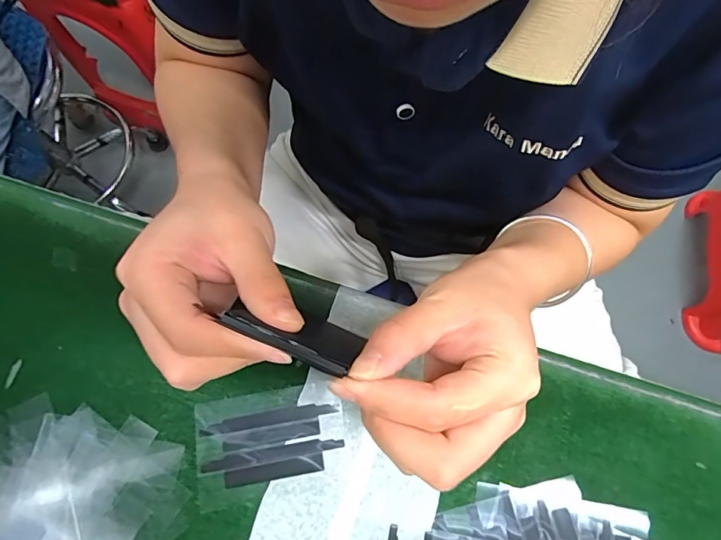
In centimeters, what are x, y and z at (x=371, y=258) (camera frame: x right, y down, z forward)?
(1.6, -1.4, 52.0)

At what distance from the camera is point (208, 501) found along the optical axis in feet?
0.83

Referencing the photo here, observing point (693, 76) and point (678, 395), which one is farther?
point (678, 395)

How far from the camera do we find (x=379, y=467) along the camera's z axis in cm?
25.2

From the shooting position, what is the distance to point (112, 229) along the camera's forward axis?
296 mm

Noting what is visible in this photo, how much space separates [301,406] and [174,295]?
0.11 m

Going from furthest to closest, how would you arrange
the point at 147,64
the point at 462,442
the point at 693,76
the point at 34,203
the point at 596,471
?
the point at 147,64 → the point at 34,203 → the point at 596,471 → the point at 693,76 → the point at 462,442

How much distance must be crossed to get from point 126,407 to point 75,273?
0.09 meters

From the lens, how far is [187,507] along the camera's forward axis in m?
0.25

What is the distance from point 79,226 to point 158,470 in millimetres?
159

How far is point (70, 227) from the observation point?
0.978ft

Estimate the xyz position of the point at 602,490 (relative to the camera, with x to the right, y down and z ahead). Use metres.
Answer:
(0.135, 0.122, 0.238)

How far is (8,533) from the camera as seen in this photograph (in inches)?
9.98

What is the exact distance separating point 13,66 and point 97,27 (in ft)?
0.61

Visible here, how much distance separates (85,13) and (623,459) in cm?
97.2

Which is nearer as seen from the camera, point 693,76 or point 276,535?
point 693,76

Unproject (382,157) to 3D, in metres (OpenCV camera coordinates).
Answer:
(0.018, -0.085, 0.327)

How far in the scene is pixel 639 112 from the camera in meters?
0.22

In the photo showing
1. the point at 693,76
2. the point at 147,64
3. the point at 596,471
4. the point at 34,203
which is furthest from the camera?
the point at 147,64

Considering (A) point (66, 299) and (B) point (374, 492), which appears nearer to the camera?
(B) point (374, 492)

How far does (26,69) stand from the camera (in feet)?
2.38

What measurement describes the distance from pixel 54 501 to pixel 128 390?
0.204 feet

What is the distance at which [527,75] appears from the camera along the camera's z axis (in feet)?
0.63
